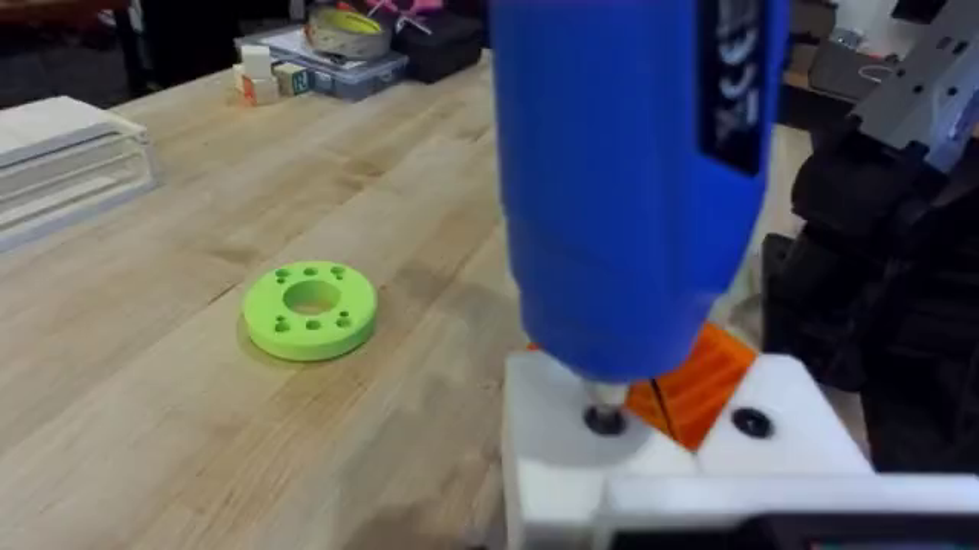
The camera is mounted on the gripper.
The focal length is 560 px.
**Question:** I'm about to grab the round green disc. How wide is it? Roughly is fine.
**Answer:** 8 cm.

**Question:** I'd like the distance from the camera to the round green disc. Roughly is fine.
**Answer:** 40 cm.

